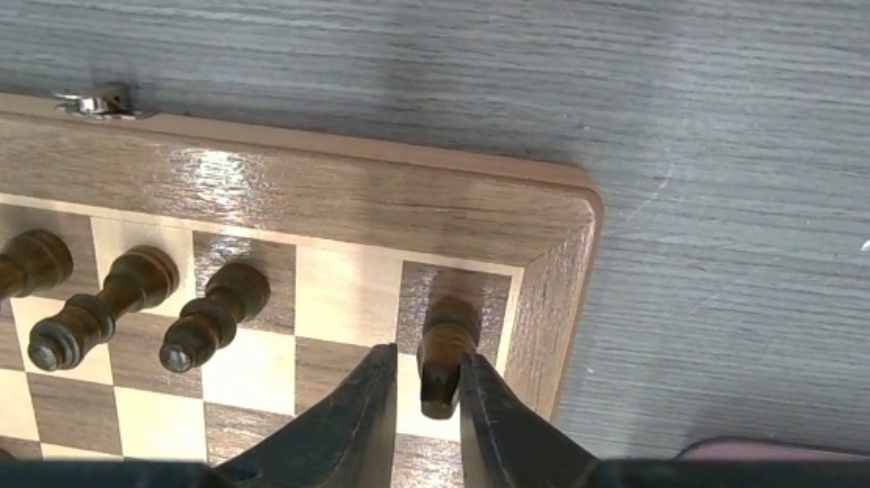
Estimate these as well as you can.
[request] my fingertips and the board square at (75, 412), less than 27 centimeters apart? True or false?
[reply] True.
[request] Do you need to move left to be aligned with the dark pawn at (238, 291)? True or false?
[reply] True.
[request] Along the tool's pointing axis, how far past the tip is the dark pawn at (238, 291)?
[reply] Estimated 24 millimeters.
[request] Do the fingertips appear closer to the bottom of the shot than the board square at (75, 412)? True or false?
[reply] False.
